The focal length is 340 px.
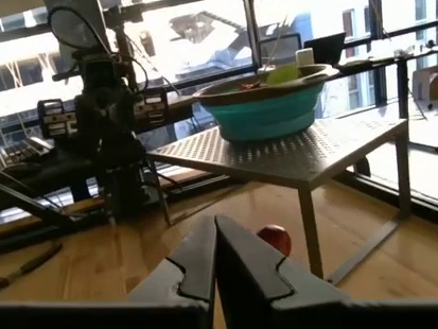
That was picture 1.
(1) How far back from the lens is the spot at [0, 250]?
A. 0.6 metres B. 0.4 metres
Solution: A
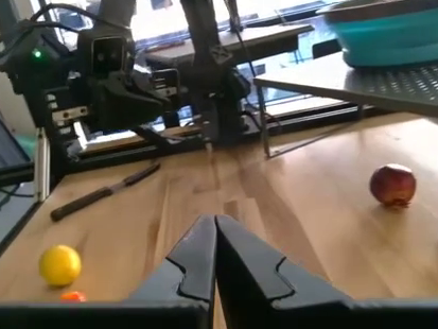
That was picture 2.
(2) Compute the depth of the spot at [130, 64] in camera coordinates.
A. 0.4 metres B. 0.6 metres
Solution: A
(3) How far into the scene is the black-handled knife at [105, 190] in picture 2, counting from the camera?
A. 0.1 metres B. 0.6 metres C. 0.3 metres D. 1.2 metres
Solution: B
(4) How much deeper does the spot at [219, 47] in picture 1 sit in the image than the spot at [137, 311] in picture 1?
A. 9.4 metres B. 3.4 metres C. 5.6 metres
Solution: B
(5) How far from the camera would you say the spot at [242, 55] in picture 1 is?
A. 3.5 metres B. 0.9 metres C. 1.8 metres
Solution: A
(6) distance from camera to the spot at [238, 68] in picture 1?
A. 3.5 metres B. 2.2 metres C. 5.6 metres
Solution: A
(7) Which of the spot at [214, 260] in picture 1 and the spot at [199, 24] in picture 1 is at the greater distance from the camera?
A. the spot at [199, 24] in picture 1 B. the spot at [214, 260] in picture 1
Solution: A
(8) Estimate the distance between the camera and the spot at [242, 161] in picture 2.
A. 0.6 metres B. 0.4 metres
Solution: A
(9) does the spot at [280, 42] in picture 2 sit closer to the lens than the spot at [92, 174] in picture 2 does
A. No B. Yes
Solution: A
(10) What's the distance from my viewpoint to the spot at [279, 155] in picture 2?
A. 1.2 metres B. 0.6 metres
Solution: B
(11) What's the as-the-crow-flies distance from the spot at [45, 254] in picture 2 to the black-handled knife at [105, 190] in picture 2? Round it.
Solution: 0.2 metres.
